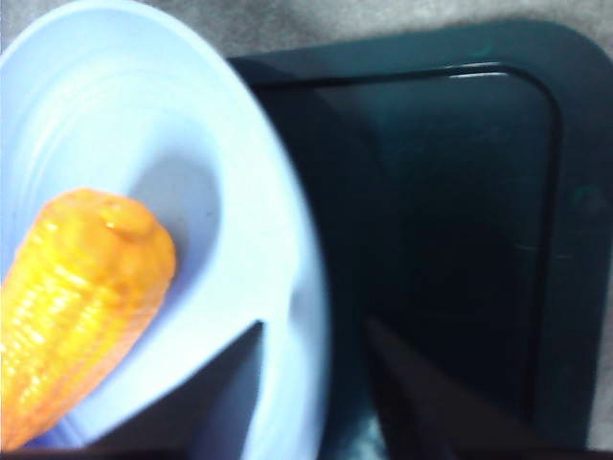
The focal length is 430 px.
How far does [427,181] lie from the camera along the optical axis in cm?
11.7

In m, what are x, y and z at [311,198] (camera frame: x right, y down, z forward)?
(-0.001, -0.009, 0.135)

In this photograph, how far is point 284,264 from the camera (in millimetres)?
134

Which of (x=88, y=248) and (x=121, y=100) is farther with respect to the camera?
(x=121, y=100)

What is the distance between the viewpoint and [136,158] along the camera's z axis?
16.5 cm

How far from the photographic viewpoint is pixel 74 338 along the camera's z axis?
0.13 meters

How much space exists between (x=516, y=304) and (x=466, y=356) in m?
0.02

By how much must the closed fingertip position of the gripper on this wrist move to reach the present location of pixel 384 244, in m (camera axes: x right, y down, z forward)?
(0.019, -0.025, 0.001)

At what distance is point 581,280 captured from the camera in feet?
0.32

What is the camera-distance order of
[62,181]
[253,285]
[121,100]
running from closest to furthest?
[253,285] → [121,100] → [62,181]

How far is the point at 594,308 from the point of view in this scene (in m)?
0.10

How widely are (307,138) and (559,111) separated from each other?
2.67 inches

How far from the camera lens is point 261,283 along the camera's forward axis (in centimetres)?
13.8

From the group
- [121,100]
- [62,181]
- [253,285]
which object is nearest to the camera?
[253,285]

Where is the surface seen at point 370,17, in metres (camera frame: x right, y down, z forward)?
(0.016, -0.060, 0.124)

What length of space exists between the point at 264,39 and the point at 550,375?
0.13 metres

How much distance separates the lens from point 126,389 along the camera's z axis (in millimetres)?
175

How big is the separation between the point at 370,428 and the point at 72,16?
164 mm

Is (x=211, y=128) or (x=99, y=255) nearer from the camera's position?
(x=99, y=255)

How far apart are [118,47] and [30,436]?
5.47 inches

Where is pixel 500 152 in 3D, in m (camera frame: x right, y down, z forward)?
(0.046, -0.019, 0.108)

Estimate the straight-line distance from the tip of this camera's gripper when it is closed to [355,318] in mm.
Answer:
14

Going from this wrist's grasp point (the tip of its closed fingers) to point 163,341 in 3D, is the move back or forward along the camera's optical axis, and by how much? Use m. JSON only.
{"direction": "forward", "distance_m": 0.041}

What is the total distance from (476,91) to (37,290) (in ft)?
0.43

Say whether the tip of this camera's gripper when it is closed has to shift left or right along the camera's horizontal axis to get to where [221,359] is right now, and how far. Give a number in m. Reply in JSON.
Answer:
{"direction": "left", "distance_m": 0.021}

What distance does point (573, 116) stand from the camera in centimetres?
9.7

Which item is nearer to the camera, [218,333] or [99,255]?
[99,255]
